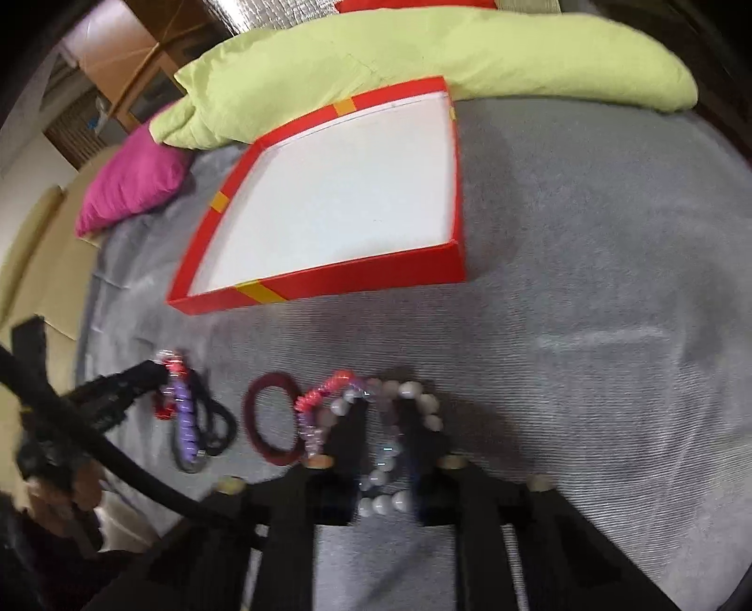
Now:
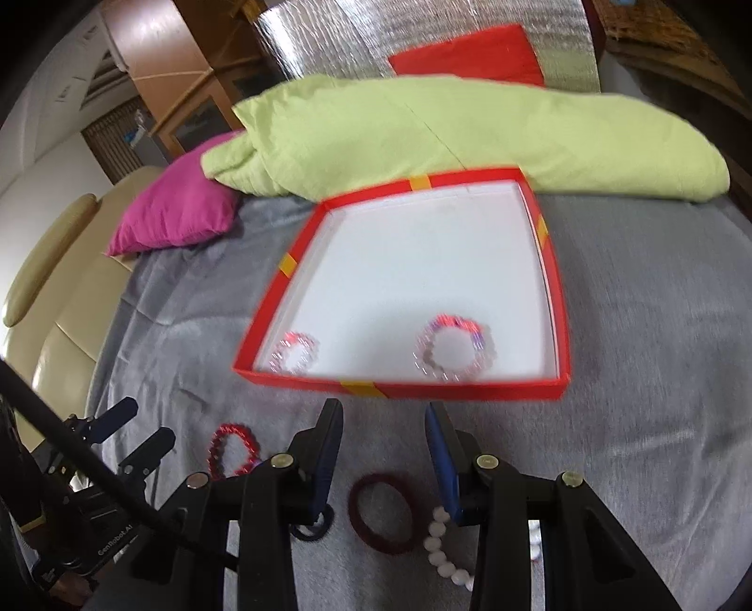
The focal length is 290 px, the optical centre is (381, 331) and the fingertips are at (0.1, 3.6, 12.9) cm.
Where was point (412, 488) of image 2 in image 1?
[299, 386]
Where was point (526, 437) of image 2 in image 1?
[425, 326]
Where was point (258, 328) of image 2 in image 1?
[191, 262]
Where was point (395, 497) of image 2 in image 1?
[286, 401]
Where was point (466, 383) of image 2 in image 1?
[345, 265]
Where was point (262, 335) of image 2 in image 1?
[195, 268]
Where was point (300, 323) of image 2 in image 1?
[228, 250]
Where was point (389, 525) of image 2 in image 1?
[280, 432]
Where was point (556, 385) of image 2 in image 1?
[444, 249]
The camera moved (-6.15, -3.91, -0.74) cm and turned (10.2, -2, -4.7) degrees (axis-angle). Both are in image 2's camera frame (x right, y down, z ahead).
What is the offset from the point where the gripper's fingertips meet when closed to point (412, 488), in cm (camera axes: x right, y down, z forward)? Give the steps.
Same point in image 1: (299, 386)
Lens distortion: large, but it mostly cancels out here
Without the rotation = (299, 386) rotated by (-10.2, 2, 4.7) degrees = (300, 434)
Parallax in x = 300 − 412 = -112 px
Pixels from centre = 300 − 381 = -81 px
Depth = (focal length × move right − pixels from centre × move ahead) ÷ parallax = (290 × (-6.15) − (-81) × (-0.74)) ÷ (-112) = (-1783.5 − 59.94) ÷ (-112) = -1843.44 ÷ (-112) = 16.5 cm
Right of the camera ≈ 2.0 cm
Down from the camera ≈ 10.1 cm
From the fingertips = (right, down, depth) − fingertips = (2.0, 10.1, 16.5) − (0.1, 3.6, 12.9) = (1.9, 6.5, 3.6) cm
Between the fingers? no
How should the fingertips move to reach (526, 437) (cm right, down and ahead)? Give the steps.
Same point in image 1: (425, 326)
Lens distortion: too large to triangulate
Depth ≈ 14.8 cm
Right of the camera ≈ 8.6 cm
Down from the camera ≈ 6.3 cm
From the fingertips = (right, down, depth) − fingertips = (8.6, 6.3, 14.8) − (0.1, 3.6, 12.9) = (8.5, 2.7, 1.9) cm
Between the fingers? no
